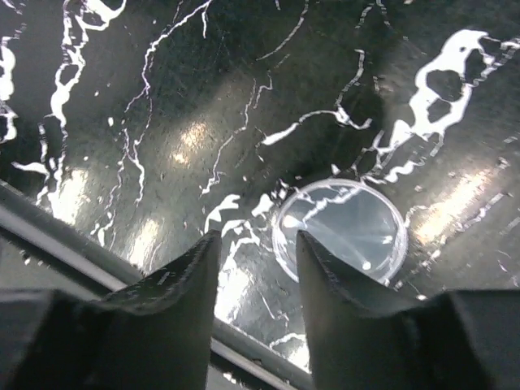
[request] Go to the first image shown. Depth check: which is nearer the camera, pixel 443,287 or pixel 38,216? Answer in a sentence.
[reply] Of pixel 443,287 and pixel 38,216, the camera is closer to pixel 443,287.
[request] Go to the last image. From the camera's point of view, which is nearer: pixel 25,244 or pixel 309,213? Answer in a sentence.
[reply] The nearer to the camera, of pixel 25,244 and pixel 309,213, is pixel 309,213.
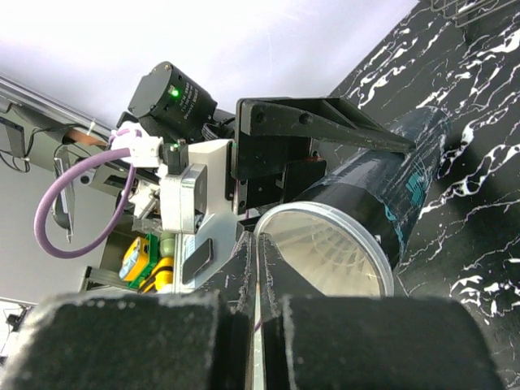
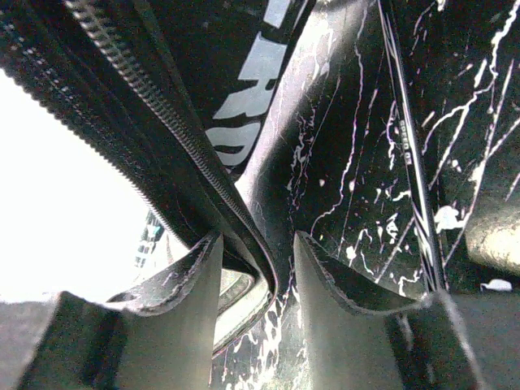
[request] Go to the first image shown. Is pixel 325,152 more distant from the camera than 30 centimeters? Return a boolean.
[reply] false
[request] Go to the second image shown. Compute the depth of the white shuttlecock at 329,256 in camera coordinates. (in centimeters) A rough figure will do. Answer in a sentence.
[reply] The white shuttlecock at 329,256 sits 15 centimeters from the camera.
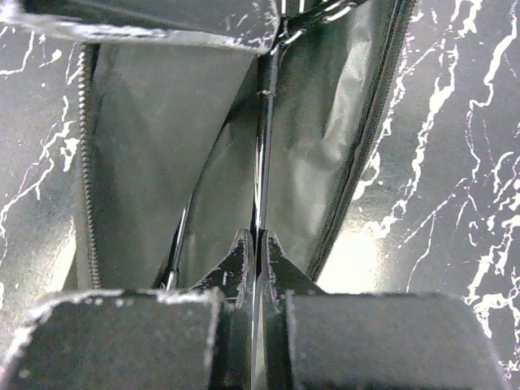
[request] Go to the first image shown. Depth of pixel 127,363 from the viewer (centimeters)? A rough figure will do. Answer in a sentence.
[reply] The photo places pixel 127,363 at a depth of 5 centimeters.
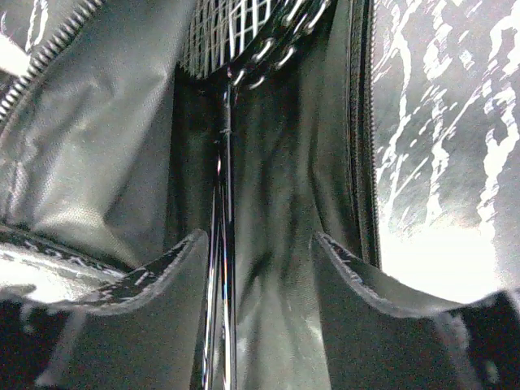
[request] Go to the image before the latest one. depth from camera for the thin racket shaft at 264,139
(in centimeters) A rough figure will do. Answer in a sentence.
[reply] The z-distance from the camera to the thin racket shaft at 264,139 is 15 centimeters.
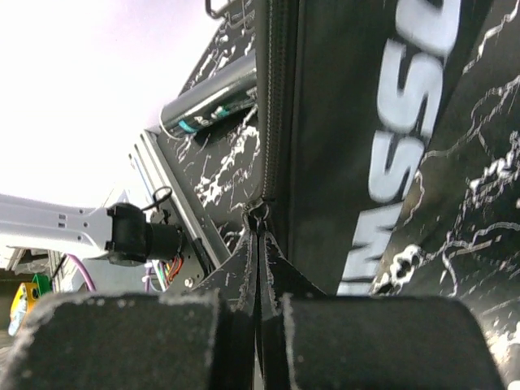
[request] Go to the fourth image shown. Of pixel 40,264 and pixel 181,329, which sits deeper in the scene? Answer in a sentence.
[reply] Measured from the camera, the farther of pixel 40,264 and pixel 181,329 is pixel 40,264.
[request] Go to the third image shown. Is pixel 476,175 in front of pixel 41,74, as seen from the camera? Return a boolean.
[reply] false
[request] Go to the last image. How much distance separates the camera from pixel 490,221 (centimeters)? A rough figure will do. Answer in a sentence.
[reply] Pixel 490,221 is at a depth of 28 centimeters.
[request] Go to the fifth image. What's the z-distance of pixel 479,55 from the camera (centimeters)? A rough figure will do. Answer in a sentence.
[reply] From where the picture was taken, pixel 479,55 is about 22 centimeters away.
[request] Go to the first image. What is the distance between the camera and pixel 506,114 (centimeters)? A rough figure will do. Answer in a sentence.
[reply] Measured from the camera, pixel 506,114 is 13 centimeters away.
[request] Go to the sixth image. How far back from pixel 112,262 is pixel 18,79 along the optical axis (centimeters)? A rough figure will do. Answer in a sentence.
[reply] The front-to-back separation from pixel 112,262 back to pixel 18,79 is 8 centimeters.
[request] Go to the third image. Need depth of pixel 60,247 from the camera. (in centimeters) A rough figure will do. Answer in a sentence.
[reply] The distance between the lens and pixel 60,247 is 68 centimeters.
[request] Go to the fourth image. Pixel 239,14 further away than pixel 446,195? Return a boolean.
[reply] false
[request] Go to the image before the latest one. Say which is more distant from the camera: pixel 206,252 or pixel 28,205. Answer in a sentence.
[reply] Given pixel 206,252 and pixel 28,205, the farther one from the lens is pixel 206,252.
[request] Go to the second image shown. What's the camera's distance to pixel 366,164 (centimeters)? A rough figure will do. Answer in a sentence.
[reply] In camera coordinates, pixel 366,164 has a depth of 20 centimeters.
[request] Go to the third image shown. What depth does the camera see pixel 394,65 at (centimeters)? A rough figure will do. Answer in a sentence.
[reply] The camera is separated from pixel 394,65 by 14 centimeters.
